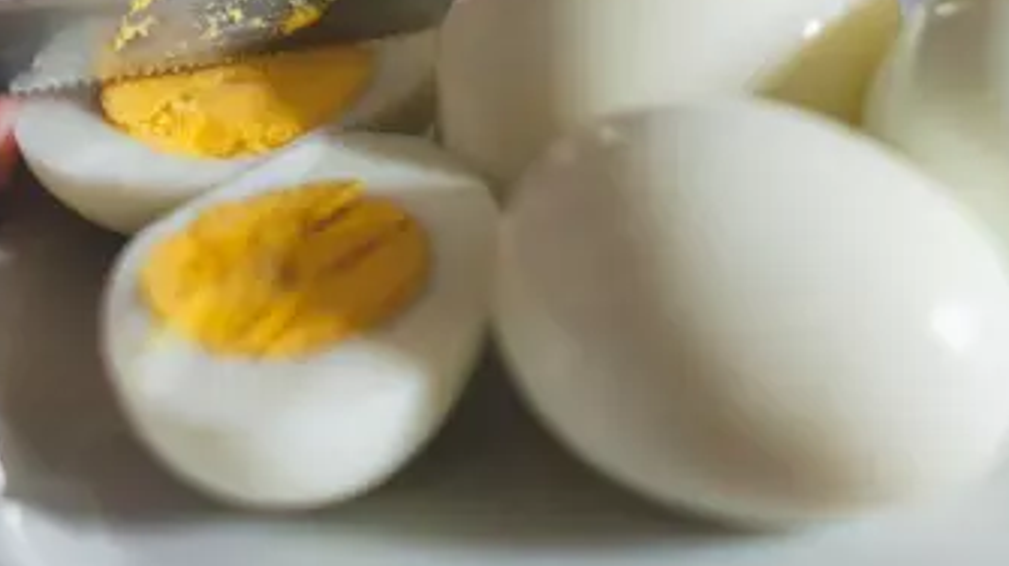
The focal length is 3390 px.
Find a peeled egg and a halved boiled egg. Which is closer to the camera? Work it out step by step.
Peeled egg: at (760, 317), depth ≈ 34.7 cm
Halved boiled egg: at (212, 124), depth ≈ 40.4 cm
Compare the depths: 34.7 < 40.4
Closer: peeled egg
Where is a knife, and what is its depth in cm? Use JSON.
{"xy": [4, 46], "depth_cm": 39.3}
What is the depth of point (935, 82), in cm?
37.3
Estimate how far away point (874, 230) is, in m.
0.352
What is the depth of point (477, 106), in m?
0.388
